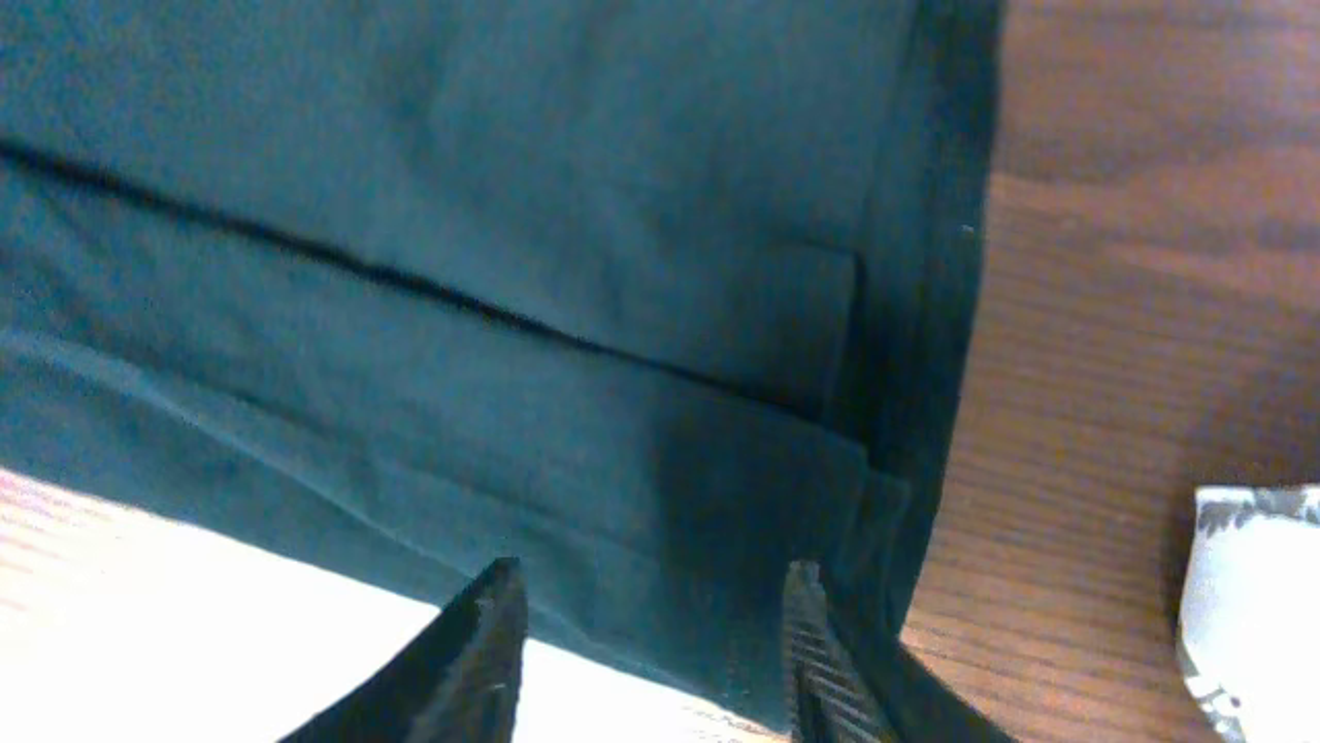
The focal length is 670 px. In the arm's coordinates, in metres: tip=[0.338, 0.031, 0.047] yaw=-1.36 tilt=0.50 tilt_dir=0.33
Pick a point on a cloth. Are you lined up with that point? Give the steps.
Cloth: at (1248, 651)
Where the gripper would land: (669, 548)
Gap right in the image ≈ 0.106 m
Gap up in the image ≈ -0.013 m
Image right, in the arm's axes = (cos(yaw), sin(yaw)) = (cos(-1.36), sin(-1.36)) = (0.209, -0.978)
Image up, in the arm's axes = (-sin(yaw), cos(yaw)) = (0.978, 0.209)
Move = gap right × image right + gap up × image up = 0.106 × (0.209, -0.978) + (-0.013) × (0.978, 0.209) = (0.009, -0.106) m
New position = tip + move = (0.338, 0.031) + (0.009, -0.106) = (0.347, -0.075) m
Distance to move = √(0.009² + (-0.106)²) = 0.106 m
Lined up (within 0.02 m)? 0.106 ≥ 0.02, so no
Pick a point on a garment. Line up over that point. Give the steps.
Garment: at (487, 275)
Where the gripper would land: (669, 548)
Gap right in the image ≈ -0.041 m
Gap up in the image ≈ 0.060 m
Image right, in the arm's axes = (cos(yaw), sin(yaw)) = (cos(-1.36), sin(-1.36)) = (0.209, -0.978)
Image up, in the arm's axes = (-sin(yaw), cos(yaw)) = (0.978, 0.209)
Move = gap right × image right + gap up × image up = -0.041 × (0.209, -0.978) + 0.060 × (0.978, 0.209) = (0.050, 0.053) m
New position = tip + move = (0.338, 0.031) + (0.050, 0.053) = (0.388, 0.084) m
Distance to move = √(0.050² + 0.053²) = 0.073 m
Lined up before moving (within 0.02 m)? 0.073 ≥ 0.02, so no
